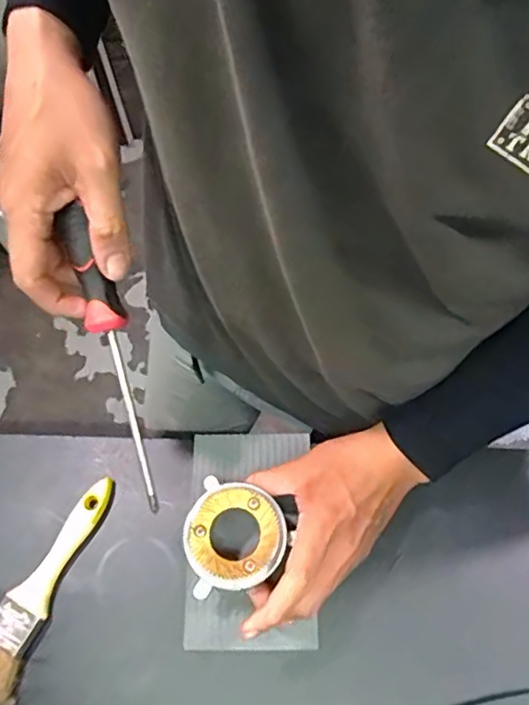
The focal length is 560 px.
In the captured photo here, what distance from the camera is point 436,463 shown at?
0.420 meters

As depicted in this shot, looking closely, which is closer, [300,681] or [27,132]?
[27,132]

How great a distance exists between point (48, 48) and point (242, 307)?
0.596 feet

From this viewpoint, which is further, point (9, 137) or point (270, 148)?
point (9, 137)

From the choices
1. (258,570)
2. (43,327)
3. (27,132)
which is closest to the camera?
(27,132)

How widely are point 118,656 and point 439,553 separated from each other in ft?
0.848

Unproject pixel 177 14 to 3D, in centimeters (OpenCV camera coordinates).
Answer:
(-3.4, -13.4, 22.3)

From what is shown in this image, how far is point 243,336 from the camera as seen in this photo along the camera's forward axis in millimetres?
417

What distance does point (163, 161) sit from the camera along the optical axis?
30.4cm

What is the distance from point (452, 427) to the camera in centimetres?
41.9

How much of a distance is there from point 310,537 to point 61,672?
0.212 meters

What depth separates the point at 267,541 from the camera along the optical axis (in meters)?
0.398

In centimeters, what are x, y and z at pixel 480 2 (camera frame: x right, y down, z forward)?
(6.3, -10.2, 16.4)

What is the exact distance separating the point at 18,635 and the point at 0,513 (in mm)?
101

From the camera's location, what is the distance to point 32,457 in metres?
0.488

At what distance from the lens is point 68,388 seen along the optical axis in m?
1.526

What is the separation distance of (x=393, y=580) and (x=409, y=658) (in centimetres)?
5.4

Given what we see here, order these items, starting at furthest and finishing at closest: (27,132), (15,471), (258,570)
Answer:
(15,471) → (258,570) → (27,132)

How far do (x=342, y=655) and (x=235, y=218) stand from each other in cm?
32.1

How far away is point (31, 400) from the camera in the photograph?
1517 mm

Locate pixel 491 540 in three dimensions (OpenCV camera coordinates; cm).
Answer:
(18.2, 15.1, 45.2)

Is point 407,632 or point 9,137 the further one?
point 407,632

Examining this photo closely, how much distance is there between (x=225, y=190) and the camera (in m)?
0.286
